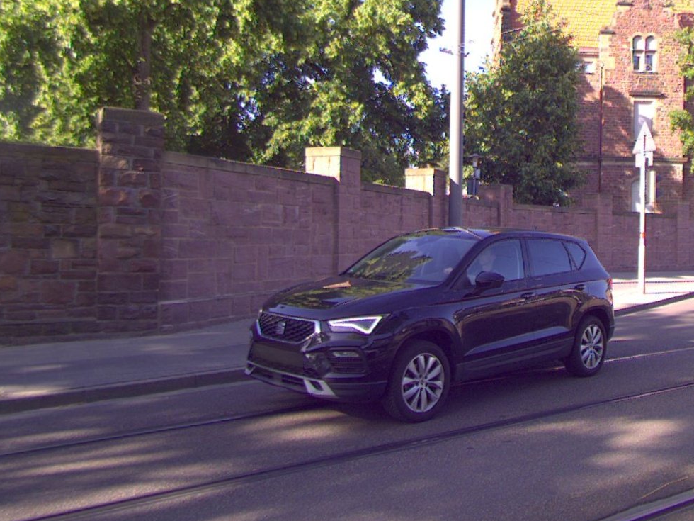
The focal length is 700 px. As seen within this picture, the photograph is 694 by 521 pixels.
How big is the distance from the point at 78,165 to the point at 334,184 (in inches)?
189

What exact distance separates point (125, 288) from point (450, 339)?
5013 mm

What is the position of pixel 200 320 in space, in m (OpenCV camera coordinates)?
(-1.95, 0.77, 10.15)

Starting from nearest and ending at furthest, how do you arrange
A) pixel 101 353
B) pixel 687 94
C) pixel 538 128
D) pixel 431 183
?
1. pixel 101 353
2. pixel 431 183
3. pixel 538 128
4. pixel 687 94

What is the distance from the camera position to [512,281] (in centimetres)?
641

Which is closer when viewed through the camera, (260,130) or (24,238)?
(24,238)

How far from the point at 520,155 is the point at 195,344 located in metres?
21.1

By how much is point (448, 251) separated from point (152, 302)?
3.97 meters

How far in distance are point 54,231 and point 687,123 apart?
1432 inches

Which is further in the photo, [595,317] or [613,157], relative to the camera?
[613,157]

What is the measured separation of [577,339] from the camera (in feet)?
24.5

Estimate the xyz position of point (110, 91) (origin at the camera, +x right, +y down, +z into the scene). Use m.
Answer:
(-6.41, -4.53, 20.57)

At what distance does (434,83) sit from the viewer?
34.6 m

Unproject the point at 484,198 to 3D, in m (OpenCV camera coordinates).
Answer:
(3.98, -1.73, 19.82)

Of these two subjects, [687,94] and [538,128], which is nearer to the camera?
[538,128]

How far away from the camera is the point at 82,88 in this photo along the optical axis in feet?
68.1

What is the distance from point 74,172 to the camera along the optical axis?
363 inches

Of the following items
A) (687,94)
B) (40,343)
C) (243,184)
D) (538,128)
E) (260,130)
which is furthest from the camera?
(687,94)

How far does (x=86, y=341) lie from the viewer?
29.3 ft

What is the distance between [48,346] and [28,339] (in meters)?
0.62

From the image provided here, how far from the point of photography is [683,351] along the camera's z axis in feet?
28.0

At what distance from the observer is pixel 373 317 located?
591cm

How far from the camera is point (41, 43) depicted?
1605 cm
